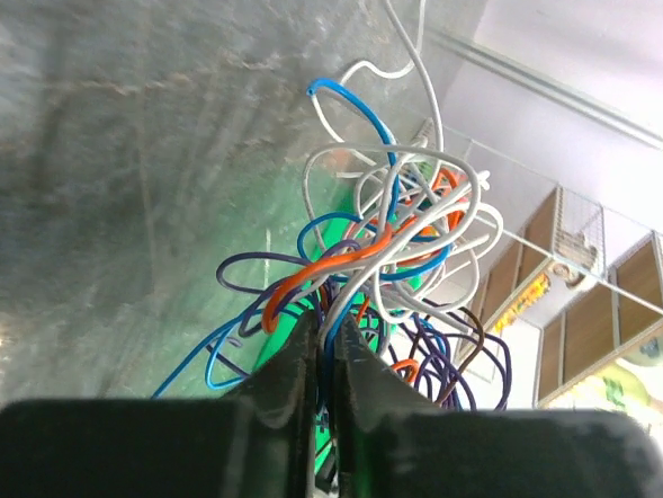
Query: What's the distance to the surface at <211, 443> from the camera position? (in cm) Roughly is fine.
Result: about 4 cm
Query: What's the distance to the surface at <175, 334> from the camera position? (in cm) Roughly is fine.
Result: about 15 cm
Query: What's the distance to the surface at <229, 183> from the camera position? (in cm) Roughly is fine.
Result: about 13 cm
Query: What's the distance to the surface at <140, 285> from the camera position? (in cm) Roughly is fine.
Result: about 11 cm
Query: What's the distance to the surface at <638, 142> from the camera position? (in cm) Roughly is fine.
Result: about 88 cm
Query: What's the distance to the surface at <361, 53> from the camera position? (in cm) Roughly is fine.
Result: about 18 cm
